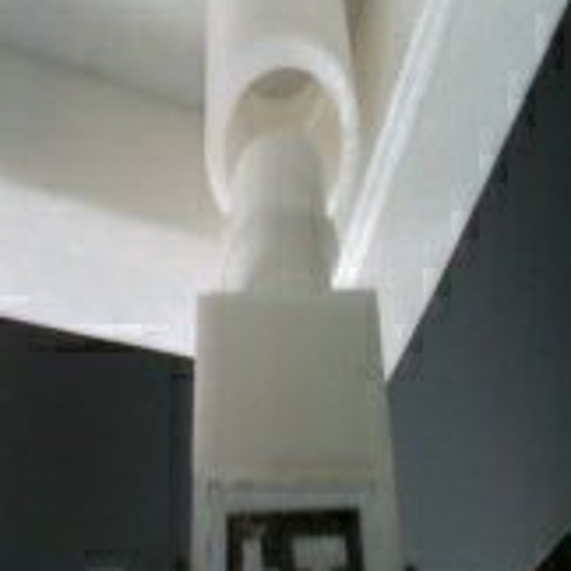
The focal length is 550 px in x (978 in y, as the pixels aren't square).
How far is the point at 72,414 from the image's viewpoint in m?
0.21

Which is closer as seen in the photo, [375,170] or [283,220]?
[283,220]

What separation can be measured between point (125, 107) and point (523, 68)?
0.09 m

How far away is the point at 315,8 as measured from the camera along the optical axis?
0.12 m

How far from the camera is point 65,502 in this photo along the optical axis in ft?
0.77

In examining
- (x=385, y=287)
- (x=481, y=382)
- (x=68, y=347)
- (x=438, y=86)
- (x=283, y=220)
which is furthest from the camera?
(x=481, y=382)

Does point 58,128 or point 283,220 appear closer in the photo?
point 283,220

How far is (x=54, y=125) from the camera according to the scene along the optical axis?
12.8cm

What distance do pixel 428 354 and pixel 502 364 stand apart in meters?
0.03

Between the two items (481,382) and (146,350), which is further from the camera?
(481,382)

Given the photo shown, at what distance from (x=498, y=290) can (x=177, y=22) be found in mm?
120

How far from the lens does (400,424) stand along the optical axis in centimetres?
22.5

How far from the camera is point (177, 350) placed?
0.15 meters

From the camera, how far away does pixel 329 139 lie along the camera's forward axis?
0.406 feet

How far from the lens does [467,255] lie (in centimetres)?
18.3

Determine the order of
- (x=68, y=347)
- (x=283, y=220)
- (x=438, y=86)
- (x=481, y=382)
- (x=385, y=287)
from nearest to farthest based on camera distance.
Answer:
(x=283, y=220)
(x=438, y=86)
(x=385, y=287)
(x=68, y=347)
(x=481, y=382)

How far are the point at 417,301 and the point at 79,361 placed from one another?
0.384 feet

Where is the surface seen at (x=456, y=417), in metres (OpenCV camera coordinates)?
(0.068, 0.030, 0.225)

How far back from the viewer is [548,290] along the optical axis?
19.4cm

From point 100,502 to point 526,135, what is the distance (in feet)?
0.60

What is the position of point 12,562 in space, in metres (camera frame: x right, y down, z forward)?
(-0.128, 0.073, 0.255)

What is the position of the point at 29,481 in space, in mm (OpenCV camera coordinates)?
(-106, 46, 225)

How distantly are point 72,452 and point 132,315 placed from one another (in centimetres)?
9.6
